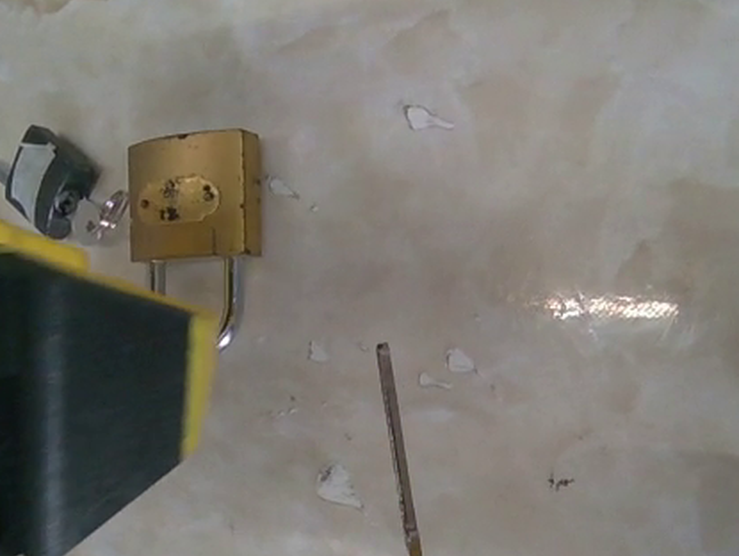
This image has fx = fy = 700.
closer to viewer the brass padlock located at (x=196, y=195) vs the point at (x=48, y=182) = The brass padlock located at (x=196, y=195)
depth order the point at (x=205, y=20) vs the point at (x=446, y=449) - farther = The point at (x=205, y=20)
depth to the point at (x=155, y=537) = 9.8 inches
